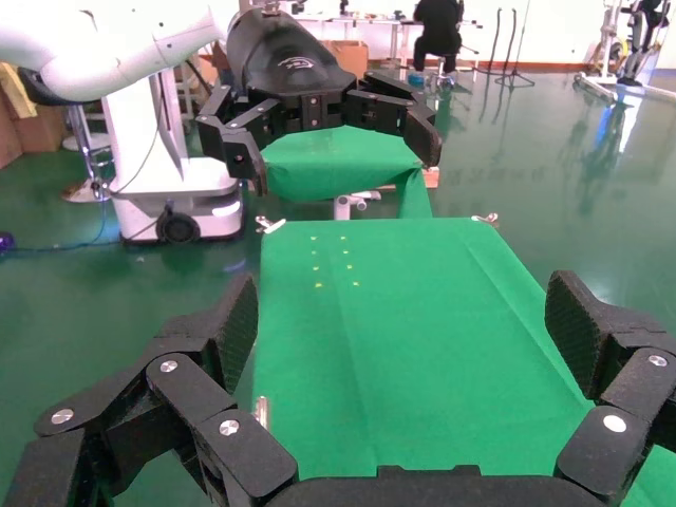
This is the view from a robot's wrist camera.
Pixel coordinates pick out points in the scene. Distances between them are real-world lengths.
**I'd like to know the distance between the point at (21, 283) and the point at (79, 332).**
17.0in.

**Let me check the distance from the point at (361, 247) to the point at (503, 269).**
12.1in.

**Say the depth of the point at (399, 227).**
43.2in.

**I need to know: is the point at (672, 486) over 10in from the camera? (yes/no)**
Yes.

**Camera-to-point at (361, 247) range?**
40.5in.

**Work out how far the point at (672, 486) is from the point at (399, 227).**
28.3in.

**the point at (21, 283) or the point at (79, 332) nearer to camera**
The point at (79, 332).

